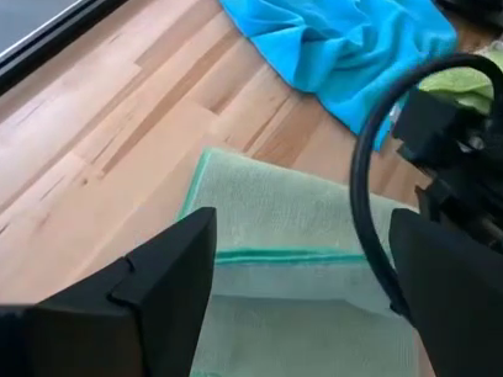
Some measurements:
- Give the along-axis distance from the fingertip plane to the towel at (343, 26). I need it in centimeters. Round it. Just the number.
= 39
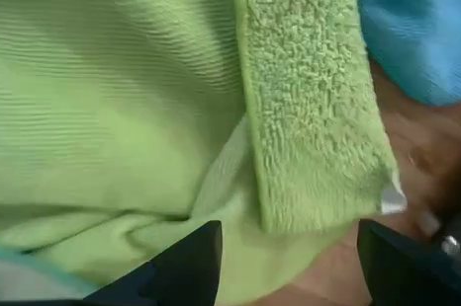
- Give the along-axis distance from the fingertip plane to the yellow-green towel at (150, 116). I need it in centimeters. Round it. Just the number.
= 5
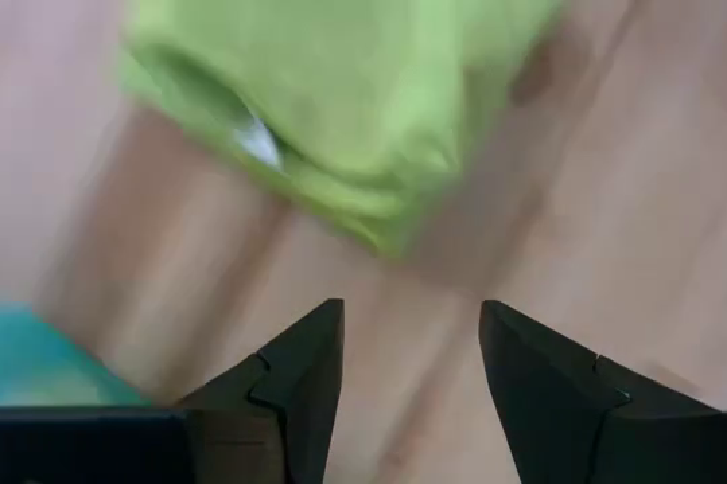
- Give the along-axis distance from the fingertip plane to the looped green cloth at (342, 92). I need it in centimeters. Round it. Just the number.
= 11
